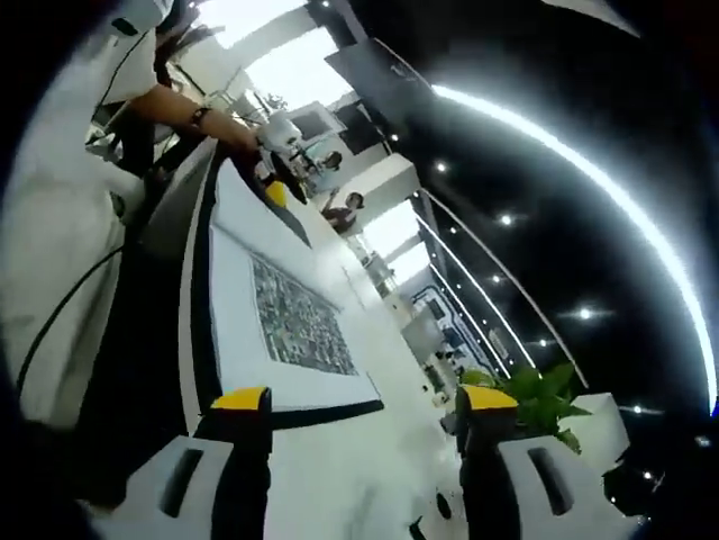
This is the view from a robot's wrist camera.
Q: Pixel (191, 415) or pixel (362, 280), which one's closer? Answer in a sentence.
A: I'd say pixel (191, 415).
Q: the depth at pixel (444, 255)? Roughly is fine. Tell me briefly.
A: 19 feet.
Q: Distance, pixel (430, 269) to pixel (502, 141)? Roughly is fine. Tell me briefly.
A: Best guess: 13 feet.
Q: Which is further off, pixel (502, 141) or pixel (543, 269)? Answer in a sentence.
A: Pixel (543, 269) is deeper.
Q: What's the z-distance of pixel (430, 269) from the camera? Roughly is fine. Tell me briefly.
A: Roughly 19 feet.
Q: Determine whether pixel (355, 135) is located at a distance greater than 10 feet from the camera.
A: Nope.
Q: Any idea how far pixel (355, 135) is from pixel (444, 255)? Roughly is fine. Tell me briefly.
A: Roughly 14 feet in a straight line.
